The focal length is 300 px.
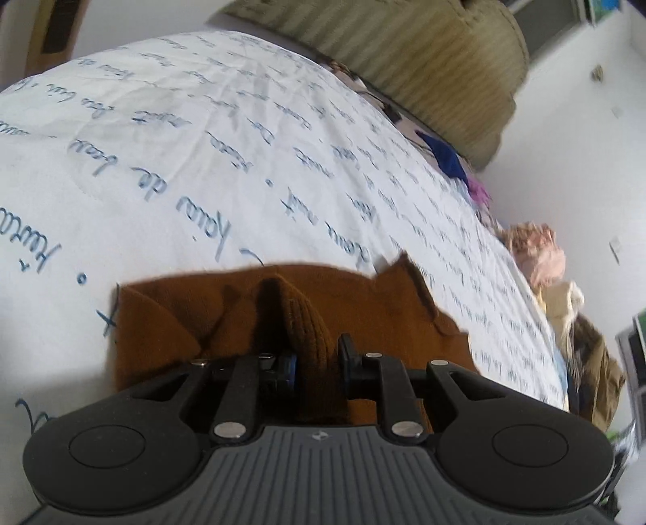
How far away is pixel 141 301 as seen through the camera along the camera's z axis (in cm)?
11.4

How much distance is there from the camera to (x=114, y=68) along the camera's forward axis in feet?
0.624

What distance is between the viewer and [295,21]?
27.27 inches

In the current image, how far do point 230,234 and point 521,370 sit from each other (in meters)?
0.546

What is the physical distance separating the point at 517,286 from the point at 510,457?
768 millimetres

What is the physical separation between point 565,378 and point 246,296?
0.960m

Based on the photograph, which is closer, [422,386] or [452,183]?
[422,386]

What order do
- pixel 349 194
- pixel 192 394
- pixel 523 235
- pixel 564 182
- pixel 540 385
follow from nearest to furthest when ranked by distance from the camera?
1. pixel 192 394
2. pixel 349 194
3. pixel 540 385
4. pixel 523 235
5. pixel 564 182

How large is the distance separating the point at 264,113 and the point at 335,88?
0.250 m

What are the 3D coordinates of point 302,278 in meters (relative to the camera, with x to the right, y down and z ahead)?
(-0.011, 0.006, 0.198)

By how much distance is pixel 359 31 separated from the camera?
78.9cm

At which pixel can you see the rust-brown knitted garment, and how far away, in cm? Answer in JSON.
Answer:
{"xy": [363, 299], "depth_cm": 22.6}

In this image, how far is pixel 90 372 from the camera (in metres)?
0.094

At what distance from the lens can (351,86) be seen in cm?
83.1

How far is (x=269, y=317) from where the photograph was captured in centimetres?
14.3

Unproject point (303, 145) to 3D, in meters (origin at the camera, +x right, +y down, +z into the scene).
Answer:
(-0.016, -0.120, 0.279)

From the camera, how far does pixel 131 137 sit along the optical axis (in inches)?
5.93

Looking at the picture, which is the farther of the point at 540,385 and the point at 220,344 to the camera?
the point at 540,385
